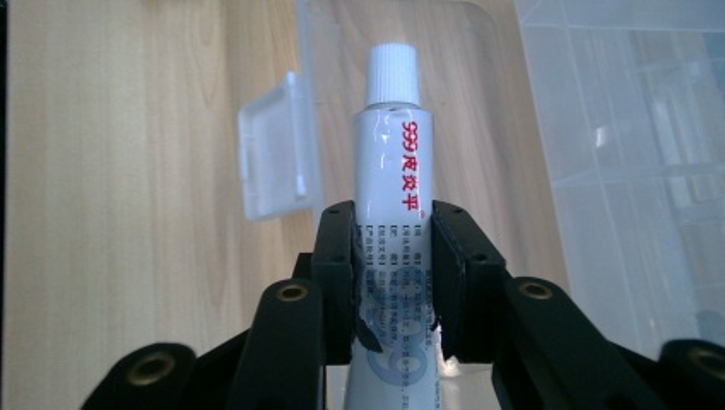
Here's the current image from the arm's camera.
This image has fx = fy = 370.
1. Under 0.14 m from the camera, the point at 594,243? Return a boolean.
False
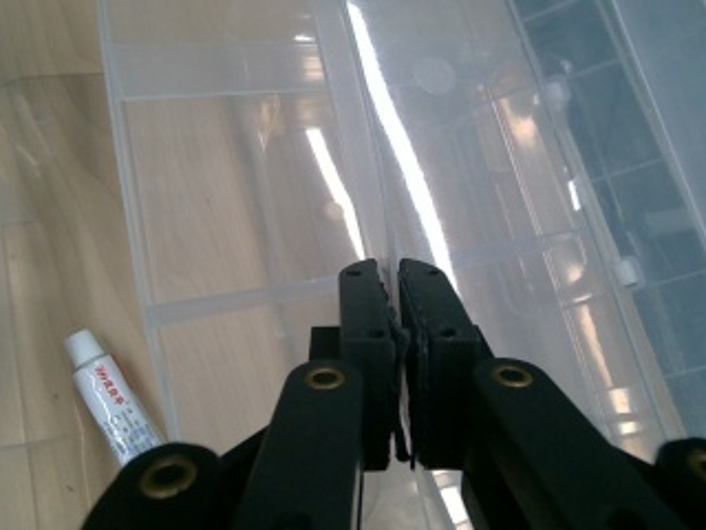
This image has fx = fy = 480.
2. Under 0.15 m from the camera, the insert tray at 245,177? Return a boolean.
False
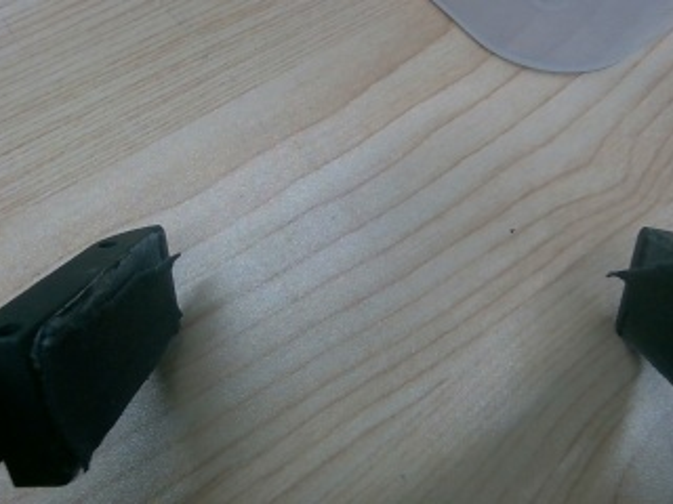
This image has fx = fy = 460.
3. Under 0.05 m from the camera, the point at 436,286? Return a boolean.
False
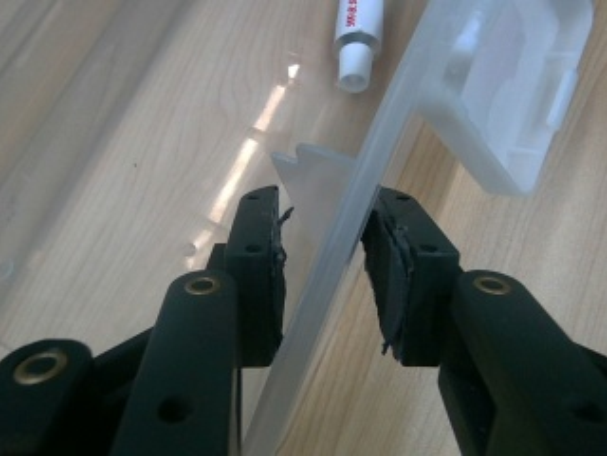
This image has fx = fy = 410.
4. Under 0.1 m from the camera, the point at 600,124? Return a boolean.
False
